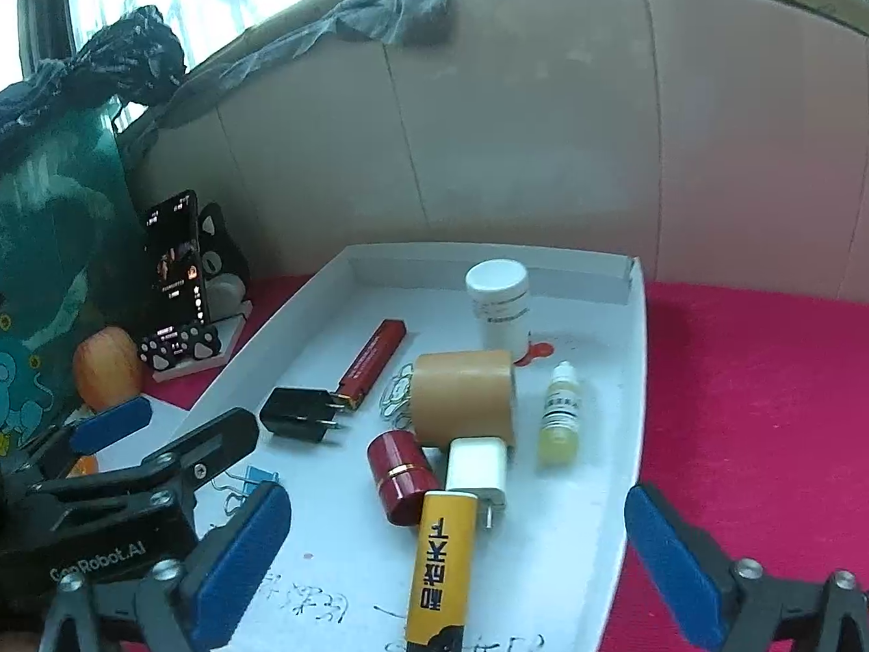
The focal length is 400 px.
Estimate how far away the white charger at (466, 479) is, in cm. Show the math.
Real span ~ 2.7 cm
Edge pixels: (445, 478), (505, 483)
Span in the image = sqrt((505 - 445)**2 + (483 - 478)**2) = 60 px
Distance = focal length * real span / span in the image = 400 * 2.7 / 60 = 18.0 cm
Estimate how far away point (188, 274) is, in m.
0.307
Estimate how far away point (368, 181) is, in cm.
31.7
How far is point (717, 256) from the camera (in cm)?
26.9
